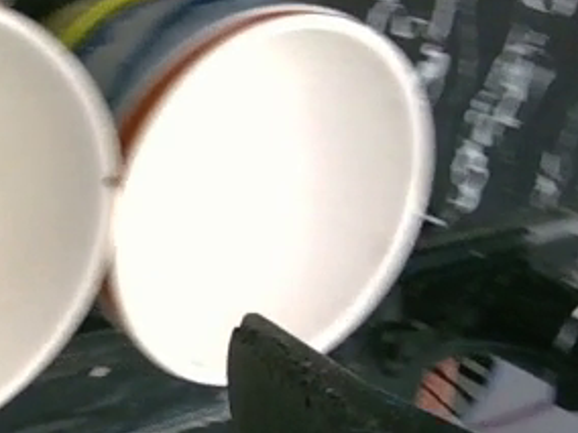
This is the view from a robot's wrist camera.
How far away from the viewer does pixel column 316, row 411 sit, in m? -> 0.105m
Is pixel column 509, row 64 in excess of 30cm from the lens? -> yes
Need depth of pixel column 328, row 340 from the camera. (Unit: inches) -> 12.0in
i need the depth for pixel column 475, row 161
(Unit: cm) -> 56.8cm
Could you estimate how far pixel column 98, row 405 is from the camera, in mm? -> 411mm
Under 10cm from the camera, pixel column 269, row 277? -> no
